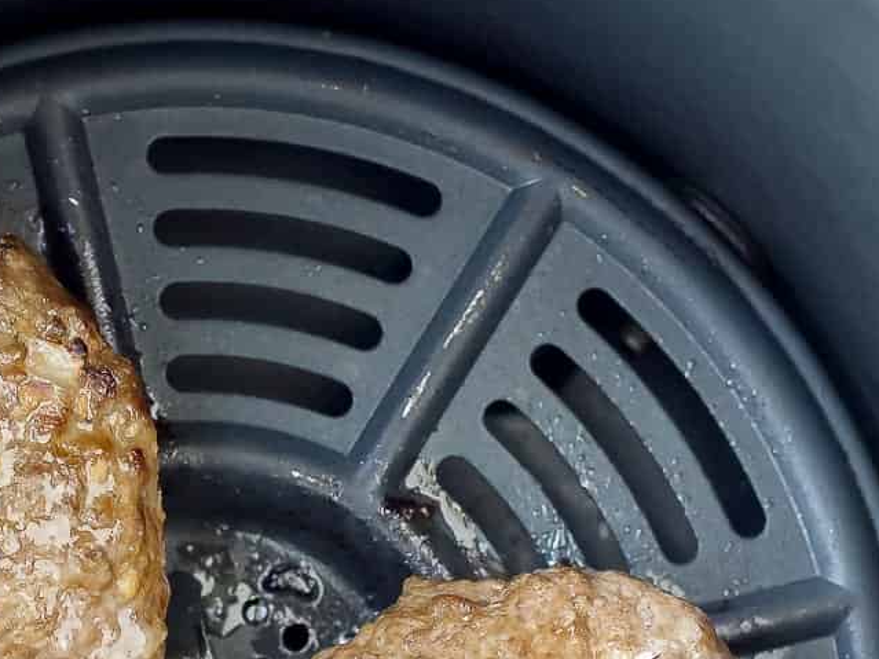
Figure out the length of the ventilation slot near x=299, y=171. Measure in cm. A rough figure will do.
around 4 centimetres
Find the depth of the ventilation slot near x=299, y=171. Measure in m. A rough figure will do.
around 0.41 metres
